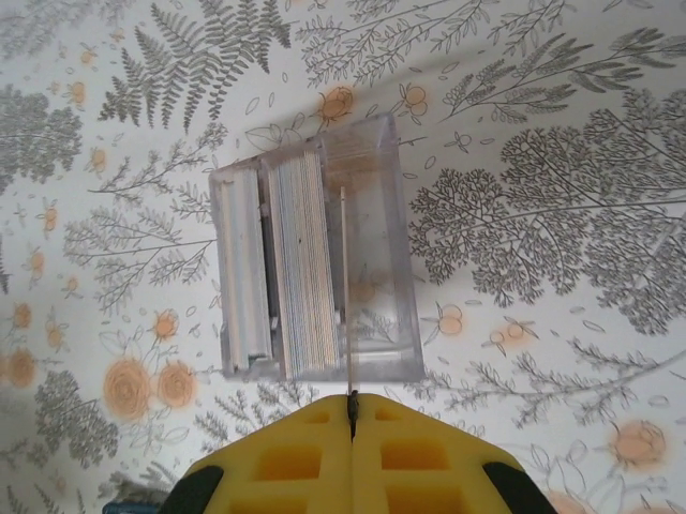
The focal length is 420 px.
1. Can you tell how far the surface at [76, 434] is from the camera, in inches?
11.5 inches.
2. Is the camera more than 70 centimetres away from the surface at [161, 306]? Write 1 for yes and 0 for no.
0
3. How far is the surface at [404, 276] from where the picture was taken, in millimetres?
218 millimetres.
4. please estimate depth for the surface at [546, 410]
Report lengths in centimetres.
19.2 centimetres.
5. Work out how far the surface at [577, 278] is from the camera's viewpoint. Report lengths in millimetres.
190 millimetres.
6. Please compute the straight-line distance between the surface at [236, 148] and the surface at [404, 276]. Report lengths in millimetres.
131 millimetres.
